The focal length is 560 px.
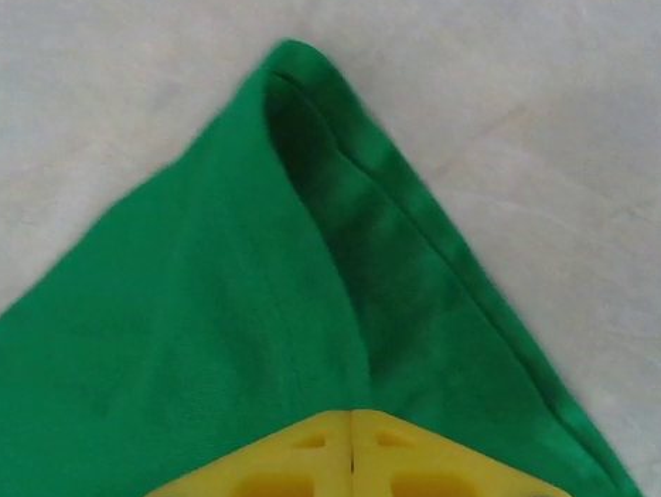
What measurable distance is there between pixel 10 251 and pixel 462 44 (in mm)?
171

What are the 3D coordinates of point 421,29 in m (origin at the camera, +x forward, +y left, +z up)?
(0.131, -0.022, 0.053)

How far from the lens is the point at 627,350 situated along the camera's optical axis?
12.6cm

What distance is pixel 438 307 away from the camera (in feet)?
0.462

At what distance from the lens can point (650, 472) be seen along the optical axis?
129 mm

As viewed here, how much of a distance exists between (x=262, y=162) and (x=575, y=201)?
0.079 m

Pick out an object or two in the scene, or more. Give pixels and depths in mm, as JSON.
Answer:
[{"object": "green cloth", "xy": [180, 357], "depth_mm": 177}]

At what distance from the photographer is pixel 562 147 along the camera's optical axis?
12.3 centimetres

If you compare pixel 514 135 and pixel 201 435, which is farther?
pixel 201 435

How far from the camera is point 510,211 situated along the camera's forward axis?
0.130 metres

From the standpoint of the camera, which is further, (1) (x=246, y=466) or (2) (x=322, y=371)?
(2) (x=322, y=371)

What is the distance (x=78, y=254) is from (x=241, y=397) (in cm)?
7.5

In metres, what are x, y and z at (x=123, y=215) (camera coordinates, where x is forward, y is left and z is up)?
(0.178, 0.066, 0.010)

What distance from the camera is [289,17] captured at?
14.3 cm

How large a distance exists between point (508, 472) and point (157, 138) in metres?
0.137

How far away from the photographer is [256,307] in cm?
16.2

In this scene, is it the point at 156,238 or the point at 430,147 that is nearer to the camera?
the point at 430,147

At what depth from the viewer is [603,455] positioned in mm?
131
